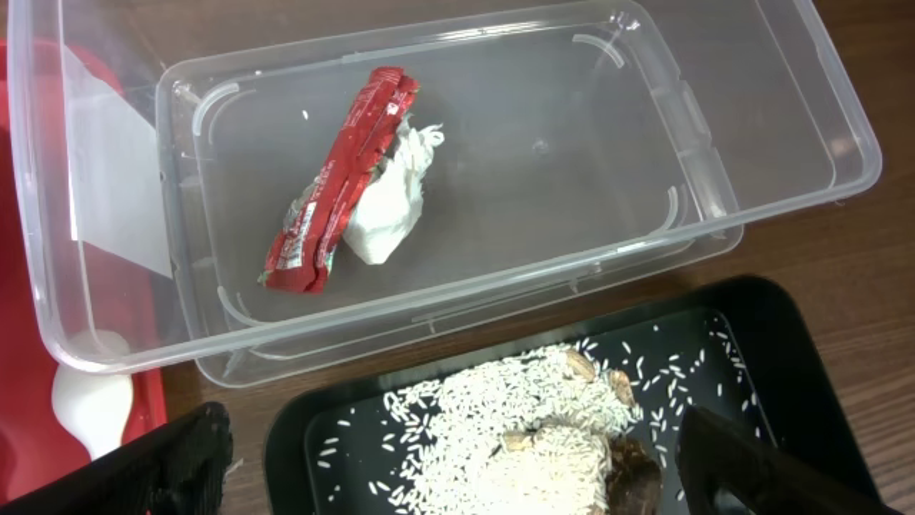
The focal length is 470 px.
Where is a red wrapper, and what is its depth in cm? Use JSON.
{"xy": [300, 256], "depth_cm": 20.6}
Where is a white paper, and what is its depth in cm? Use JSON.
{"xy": [112, 152], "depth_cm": 18.7}
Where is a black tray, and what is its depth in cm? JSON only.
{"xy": [738, 316], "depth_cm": 26.3}
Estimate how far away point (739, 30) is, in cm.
23.6
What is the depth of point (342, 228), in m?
0.210
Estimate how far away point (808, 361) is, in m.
0.232
